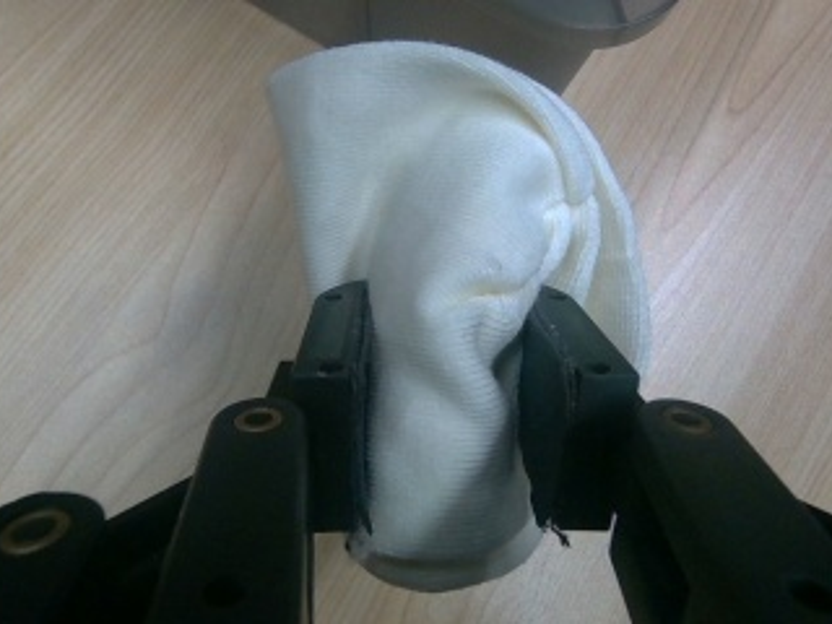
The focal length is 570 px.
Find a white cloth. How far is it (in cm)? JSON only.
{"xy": [461, 201], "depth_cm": 9.1}
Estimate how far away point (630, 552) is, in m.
0.07
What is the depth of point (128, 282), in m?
0.18
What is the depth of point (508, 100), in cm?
9.7
